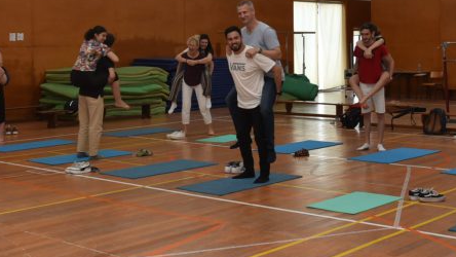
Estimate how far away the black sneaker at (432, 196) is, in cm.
584.0
